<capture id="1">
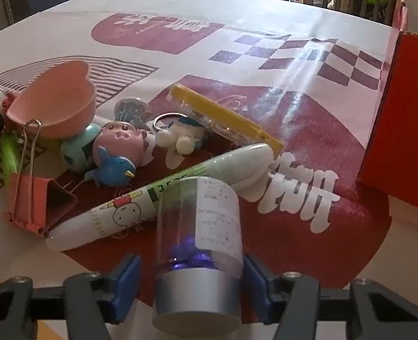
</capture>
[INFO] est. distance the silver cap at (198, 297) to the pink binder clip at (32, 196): 115 millimetres
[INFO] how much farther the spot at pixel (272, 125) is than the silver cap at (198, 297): 133 millimetres
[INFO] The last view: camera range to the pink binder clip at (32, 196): 170 millimetres
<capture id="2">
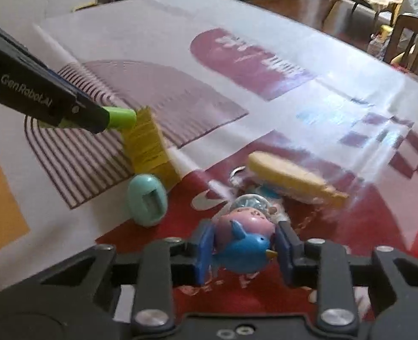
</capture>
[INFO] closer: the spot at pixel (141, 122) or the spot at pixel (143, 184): The spot at pixel (143, 184)
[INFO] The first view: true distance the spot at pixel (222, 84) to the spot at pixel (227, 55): 75 millimetres
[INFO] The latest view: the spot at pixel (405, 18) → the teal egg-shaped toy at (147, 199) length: 1278 millimetres
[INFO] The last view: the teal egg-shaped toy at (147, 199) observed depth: 224 millimetres
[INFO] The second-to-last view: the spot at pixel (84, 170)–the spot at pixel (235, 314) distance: 143 millimetres
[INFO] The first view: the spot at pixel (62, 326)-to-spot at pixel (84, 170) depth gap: 72 millimetres
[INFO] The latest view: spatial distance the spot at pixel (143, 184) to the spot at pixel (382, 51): 2558 millimetres
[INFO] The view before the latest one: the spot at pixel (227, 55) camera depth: 368 millimetres
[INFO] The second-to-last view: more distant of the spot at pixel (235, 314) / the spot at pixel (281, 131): The spot at pixel (281, 131)
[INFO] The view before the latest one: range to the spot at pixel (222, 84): 313 millimetres
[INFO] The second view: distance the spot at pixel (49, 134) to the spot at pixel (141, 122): 113 millimetres
